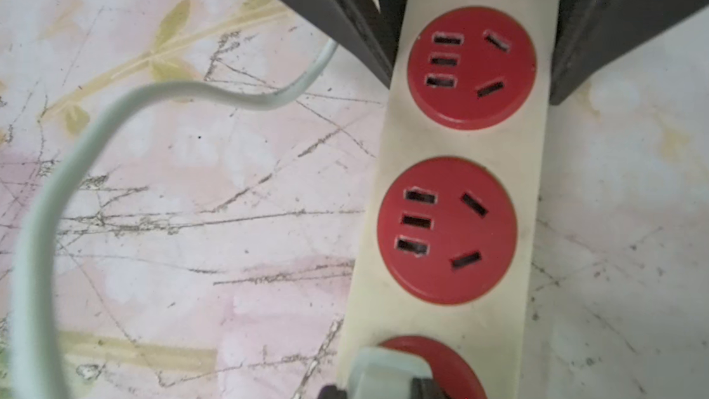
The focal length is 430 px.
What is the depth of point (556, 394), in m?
0.127
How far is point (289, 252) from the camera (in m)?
0.160
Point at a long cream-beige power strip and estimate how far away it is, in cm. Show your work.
Position in the image: (478, 328)
Edge pixels: (365, 216), (533, 234)
Size in pixels = √((533 - 365)² + (234 - 216)²) = 169 px
True size ≈ 4.7 cm
Distance = focal length · true size / size in pixels = 430 · 4.7 / 169 = 12.0 cm
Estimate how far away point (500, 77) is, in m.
0.125
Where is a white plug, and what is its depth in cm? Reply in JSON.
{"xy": [385, 370], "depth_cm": 9.7}
